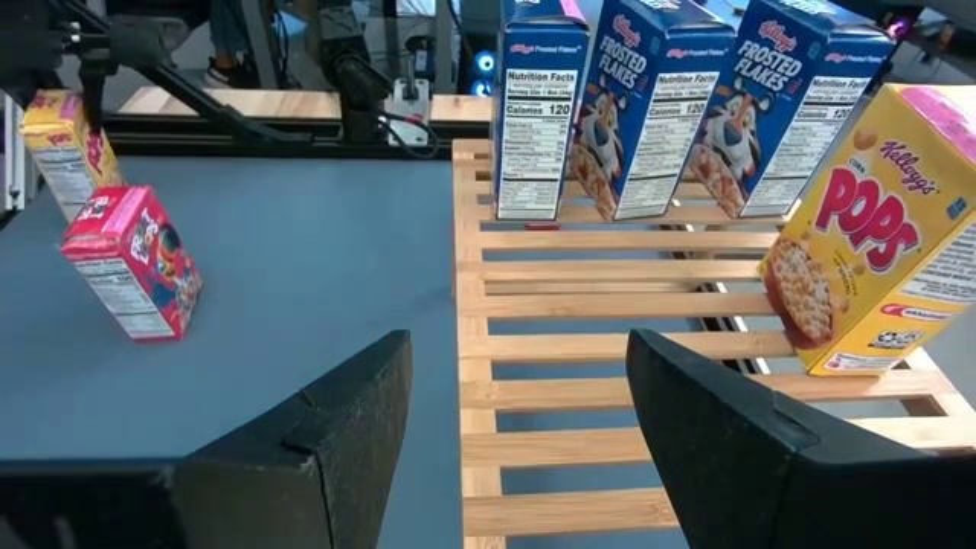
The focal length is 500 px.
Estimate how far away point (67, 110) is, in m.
0.47
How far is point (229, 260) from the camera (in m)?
0.52
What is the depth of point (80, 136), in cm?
47.8
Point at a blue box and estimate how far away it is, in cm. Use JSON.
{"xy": [543, 37], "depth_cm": 23.7}
